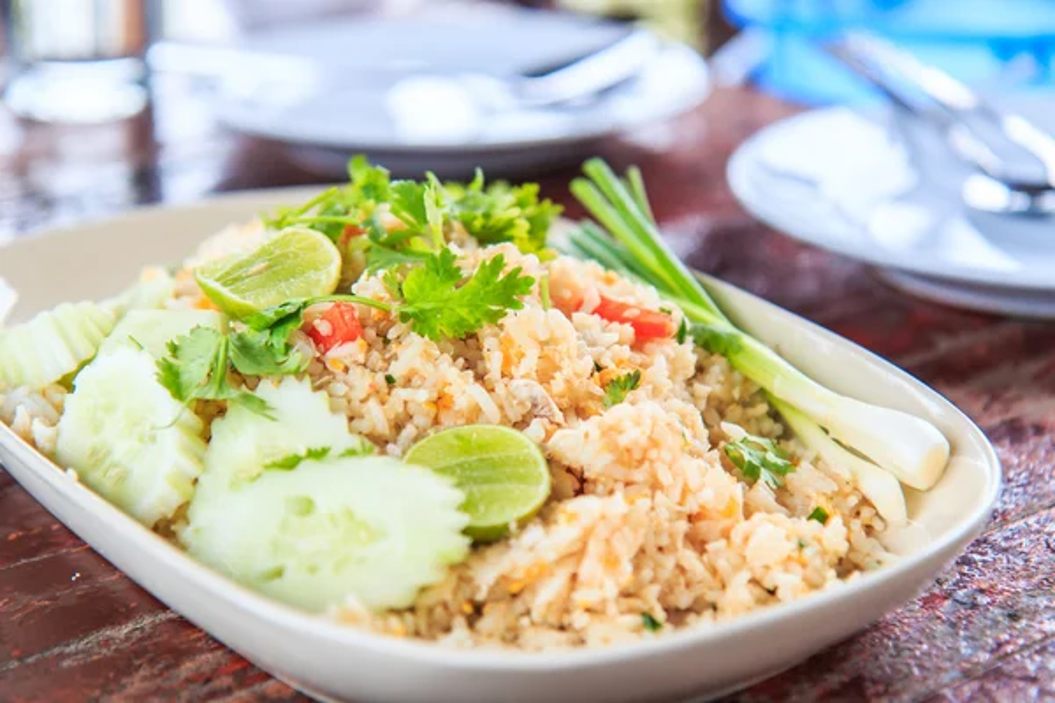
Q: Before I go further, how long is the cucumber slice @ (x=333, y=531)?
[A] 0.18 m
[B] 0.11 m
[C] 0.32 m
[D] 0.06 m
A: [D]
Q: What's the span of the white plate in background @ (x=440, y=116) along its longest direction?
[A] 0.37 m
[B] 0.19 m
A: [B]
Q: gripper aperture needed for the lime slice @ (x=489, y=475)?
[A] 0.02 m
[B] 0.03 m
A: [B]
Q: Measure the white plate in background @ (x=440, y=116) to the green garnish @ (x=742, y=348), straight line.
[A] 0.13 m
[B] 0.06 m
[C] 0.26 m
[D] 0.51 m
A: [C]
